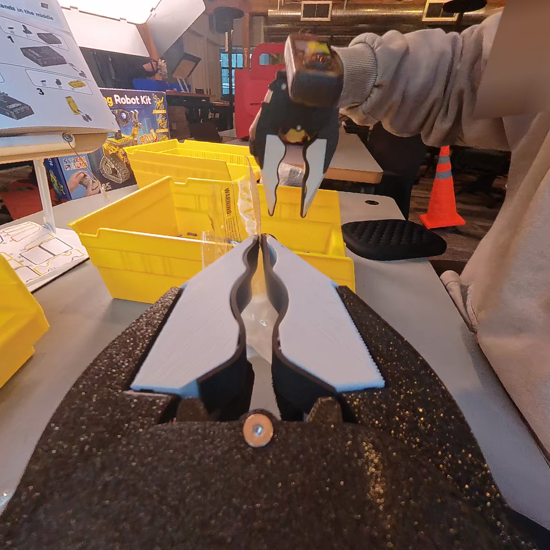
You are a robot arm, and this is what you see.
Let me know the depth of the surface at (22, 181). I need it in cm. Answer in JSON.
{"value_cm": 195.4}

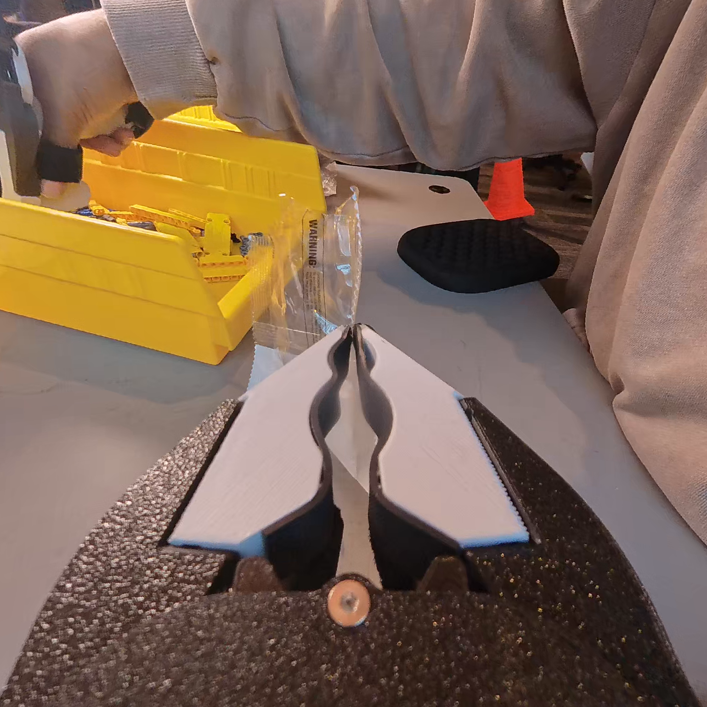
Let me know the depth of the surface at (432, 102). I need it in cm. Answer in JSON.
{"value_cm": 30.7}

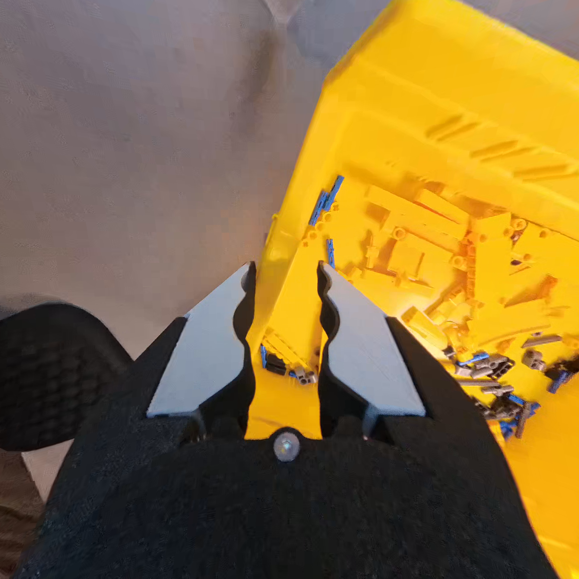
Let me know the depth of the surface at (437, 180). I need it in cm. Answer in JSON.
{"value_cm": 14.8}

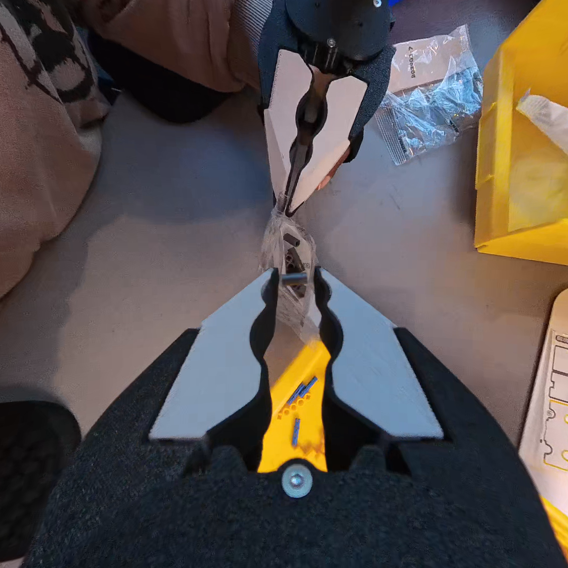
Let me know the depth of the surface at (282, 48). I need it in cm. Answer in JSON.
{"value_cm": 19.6}

